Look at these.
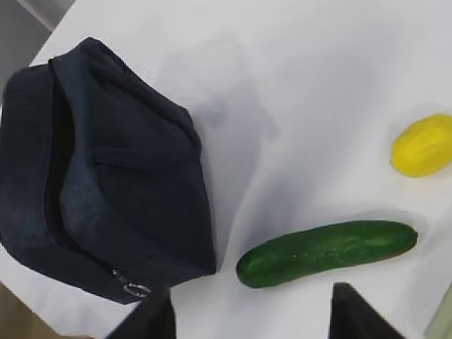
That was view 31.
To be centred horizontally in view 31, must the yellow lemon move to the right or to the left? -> left
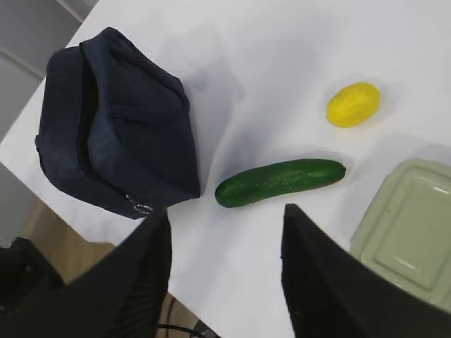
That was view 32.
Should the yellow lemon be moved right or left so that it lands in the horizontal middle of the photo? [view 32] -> left
